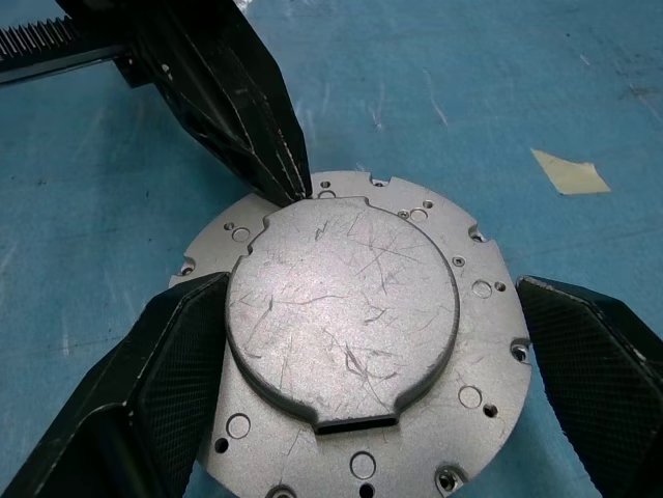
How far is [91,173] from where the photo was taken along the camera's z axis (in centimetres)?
17.8

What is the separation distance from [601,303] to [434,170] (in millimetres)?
113

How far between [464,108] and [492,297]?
0.451 feet

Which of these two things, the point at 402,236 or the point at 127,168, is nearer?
the point at 402,236

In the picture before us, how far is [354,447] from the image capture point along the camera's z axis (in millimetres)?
76

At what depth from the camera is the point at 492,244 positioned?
10.5cm

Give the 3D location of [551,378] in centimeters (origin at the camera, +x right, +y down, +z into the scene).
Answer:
(4.8, 2.7, 8.6)

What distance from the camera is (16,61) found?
0.112 m

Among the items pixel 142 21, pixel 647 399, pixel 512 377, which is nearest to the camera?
pixel 647 399

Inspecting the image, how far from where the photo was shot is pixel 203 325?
0.267 feet

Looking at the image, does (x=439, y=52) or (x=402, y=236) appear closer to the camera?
(x=402, y=236)

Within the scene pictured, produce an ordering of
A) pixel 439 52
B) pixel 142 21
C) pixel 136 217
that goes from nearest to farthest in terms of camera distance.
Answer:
pixel 142 21
pixel 136 217
pixel 439 52

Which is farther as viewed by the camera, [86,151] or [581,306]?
[86,151]

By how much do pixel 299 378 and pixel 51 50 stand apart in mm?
117

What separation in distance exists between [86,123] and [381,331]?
0.605 ft

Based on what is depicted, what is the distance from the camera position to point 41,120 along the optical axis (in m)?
0.195

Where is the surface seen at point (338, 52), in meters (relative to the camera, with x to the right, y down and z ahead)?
(0.006, -0.109, 0.222)

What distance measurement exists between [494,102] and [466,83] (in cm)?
1.9

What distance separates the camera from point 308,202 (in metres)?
0.108

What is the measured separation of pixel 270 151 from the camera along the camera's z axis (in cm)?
11.1

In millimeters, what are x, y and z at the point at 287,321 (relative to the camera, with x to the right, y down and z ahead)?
(-8, 15, 87)

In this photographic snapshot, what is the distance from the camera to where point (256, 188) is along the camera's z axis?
118mm

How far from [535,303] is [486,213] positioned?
83 millimetres
